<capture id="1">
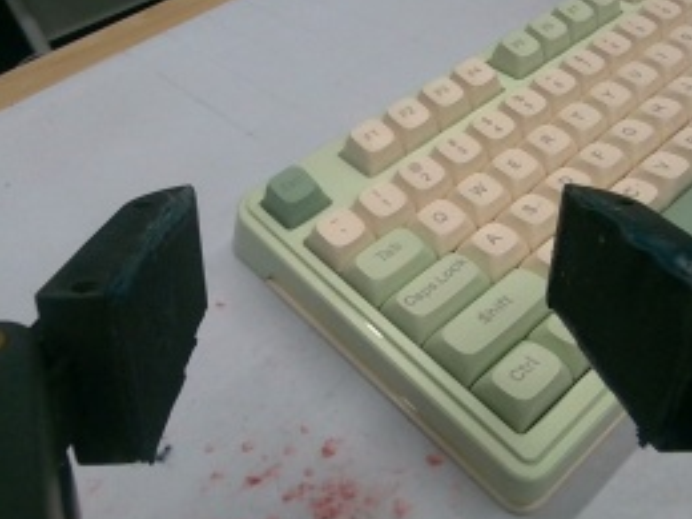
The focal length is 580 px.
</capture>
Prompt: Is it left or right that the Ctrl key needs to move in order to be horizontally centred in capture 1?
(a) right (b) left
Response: b

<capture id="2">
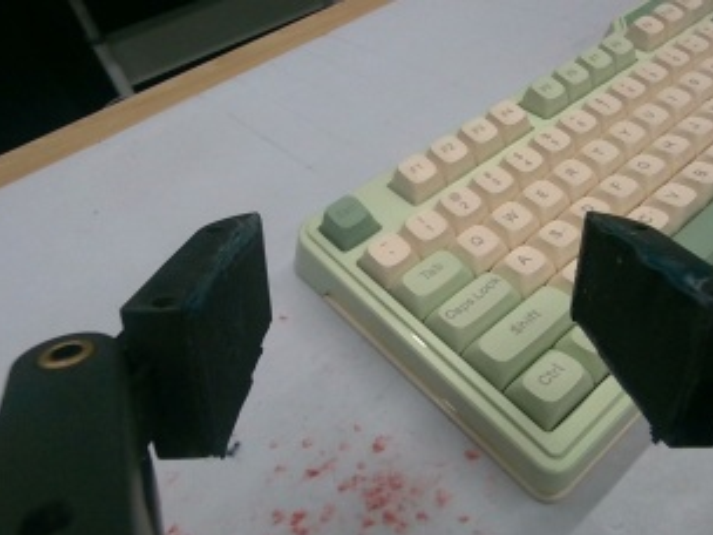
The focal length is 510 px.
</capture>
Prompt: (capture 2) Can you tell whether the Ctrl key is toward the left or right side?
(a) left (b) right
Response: b

